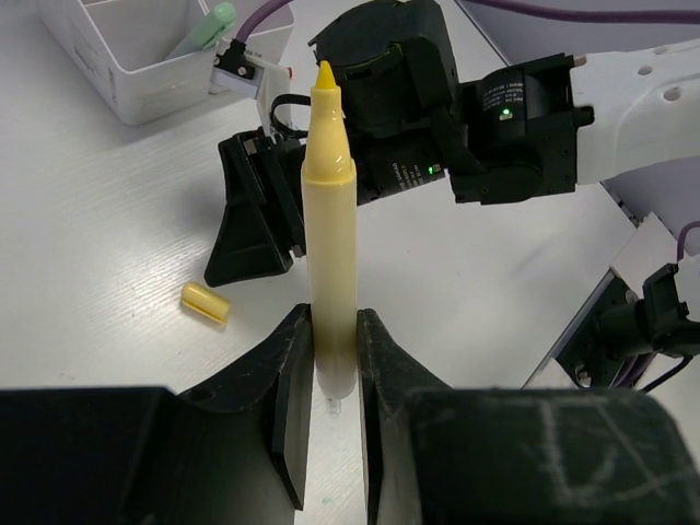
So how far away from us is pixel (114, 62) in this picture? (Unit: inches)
12.8 inches
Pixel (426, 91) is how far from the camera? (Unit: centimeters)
24.0 centimeters
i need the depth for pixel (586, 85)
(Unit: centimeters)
24.2 centimeters
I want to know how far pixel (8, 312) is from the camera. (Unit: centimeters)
30.3 centimeters
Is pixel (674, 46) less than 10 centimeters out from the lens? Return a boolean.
false
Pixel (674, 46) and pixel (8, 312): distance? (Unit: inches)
18.0 inches
